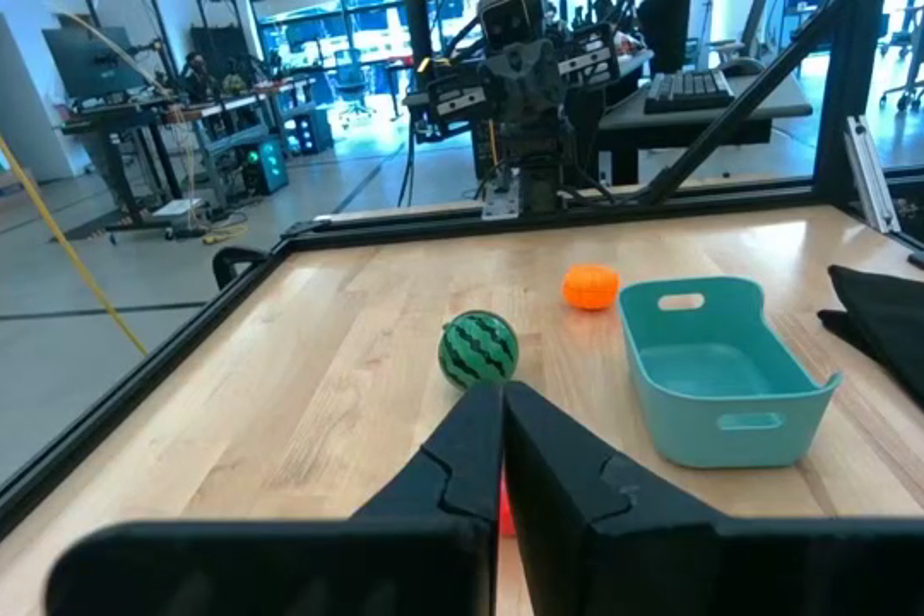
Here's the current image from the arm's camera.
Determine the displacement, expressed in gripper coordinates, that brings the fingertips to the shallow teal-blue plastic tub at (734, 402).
right 5.5 inches, down 3.5 inches, forward 6.4 inches
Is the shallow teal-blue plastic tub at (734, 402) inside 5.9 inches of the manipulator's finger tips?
no
